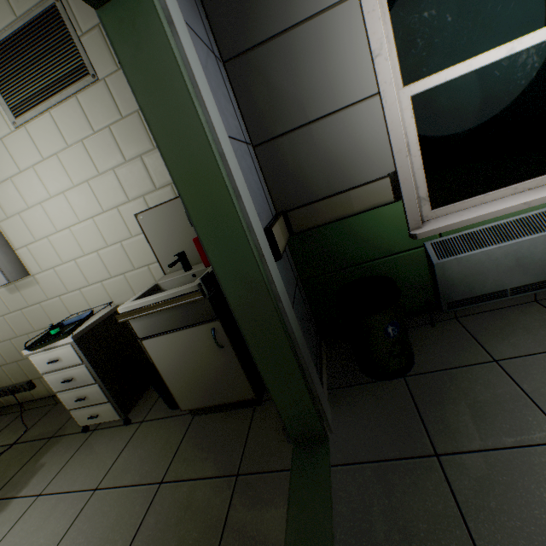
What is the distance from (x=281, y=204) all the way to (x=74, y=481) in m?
2.36

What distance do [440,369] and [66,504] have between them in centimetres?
245

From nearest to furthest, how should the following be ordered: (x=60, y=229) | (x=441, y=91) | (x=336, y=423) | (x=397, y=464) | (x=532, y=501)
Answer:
(x=532, y=501) < (x=397, y=464) < (x=336, y=423) < (x=441, y=91) < (x=60, y=229)

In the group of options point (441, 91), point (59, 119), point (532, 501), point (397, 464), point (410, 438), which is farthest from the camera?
point (59, 119)

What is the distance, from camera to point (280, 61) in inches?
63.9

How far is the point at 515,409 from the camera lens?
4.22 feet

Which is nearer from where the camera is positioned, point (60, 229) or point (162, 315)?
point (162, 315)

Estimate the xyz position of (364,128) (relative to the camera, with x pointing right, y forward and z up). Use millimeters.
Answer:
(565, 1682, 891)

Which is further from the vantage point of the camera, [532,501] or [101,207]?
[101,207]

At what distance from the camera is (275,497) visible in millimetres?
1303

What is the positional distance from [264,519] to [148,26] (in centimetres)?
200

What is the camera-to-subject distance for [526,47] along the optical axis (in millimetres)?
1521

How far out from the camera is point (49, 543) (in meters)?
1.50

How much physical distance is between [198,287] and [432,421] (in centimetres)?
140

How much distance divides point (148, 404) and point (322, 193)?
2.26 meters

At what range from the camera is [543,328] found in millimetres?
1655

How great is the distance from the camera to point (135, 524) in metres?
1.43

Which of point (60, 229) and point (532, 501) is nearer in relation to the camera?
point (532, 501)

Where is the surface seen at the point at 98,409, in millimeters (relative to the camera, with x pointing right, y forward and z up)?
(-1382, 2162, -1078)

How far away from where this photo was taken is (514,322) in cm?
177

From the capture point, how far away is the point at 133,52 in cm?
94

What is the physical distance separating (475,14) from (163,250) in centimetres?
248

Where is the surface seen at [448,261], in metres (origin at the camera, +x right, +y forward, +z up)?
(1.13, 1.76, 0.07)
